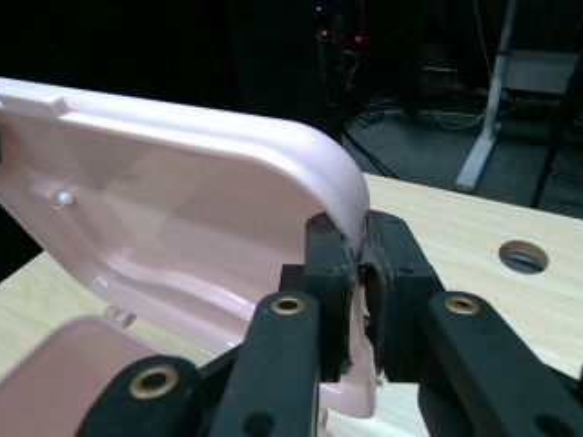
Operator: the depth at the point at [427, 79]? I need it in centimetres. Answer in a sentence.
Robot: Seen from the camera, the point at [427, 79] lies at a depth of 206 centimetres.
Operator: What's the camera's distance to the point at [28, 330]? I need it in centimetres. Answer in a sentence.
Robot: Looking through the camera, the point at [28, 330] is about 44 centimetres away.
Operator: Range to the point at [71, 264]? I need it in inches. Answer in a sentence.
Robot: From the lens, the point at [71, 264] is about 10 inches away.
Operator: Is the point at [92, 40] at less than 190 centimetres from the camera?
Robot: Yes
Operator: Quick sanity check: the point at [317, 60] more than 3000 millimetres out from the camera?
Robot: No
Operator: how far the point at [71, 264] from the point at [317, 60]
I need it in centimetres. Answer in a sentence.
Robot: The distance from the point at [71, 264] to the point at [317, 60] is 143 centimetres.
